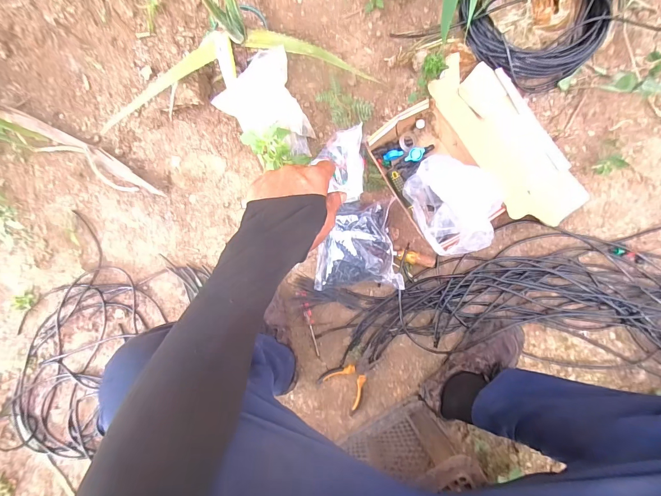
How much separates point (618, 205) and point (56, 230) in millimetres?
1323

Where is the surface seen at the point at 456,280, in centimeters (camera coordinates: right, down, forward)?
(27.3, 7.1, 69.9)

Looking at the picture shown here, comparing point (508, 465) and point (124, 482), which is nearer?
point (124, 482)

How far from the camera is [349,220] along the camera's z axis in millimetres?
708

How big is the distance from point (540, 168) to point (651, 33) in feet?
1.453

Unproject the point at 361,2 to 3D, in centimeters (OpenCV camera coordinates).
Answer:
(7.7, -61.7, 81.1)

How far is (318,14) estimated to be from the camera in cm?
82.0

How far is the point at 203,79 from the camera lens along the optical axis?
800mm

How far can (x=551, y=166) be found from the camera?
726 millimetres

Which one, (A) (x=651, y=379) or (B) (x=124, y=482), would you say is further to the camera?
(A) (x=651, y=379)

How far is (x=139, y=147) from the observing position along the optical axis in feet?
2.632

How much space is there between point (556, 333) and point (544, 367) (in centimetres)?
8.2

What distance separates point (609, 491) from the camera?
342mm

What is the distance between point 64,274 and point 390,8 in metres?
1.040

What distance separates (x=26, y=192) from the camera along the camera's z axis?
793 millimetres

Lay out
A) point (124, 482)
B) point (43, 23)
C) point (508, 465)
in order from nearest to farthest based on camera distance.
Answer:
point (124, 482)
point (508, 465)
point (43, 23)

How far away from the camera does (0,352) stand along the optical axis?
2.503 feet

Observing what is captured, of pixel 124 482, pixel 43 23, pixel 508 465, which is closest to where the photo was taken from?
pixel 124 482

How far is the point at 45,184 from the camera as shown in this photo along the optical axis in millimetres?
803

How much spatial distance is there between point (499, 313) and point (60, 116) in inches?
46.66

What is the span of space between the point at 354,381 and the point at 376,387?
5.2 cm

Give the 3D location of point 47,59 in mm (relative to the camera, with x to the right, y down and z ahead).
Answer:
(-718, -478, 820)

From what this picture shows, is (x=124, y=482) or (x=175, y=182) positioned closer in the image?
(x=124, y=482)
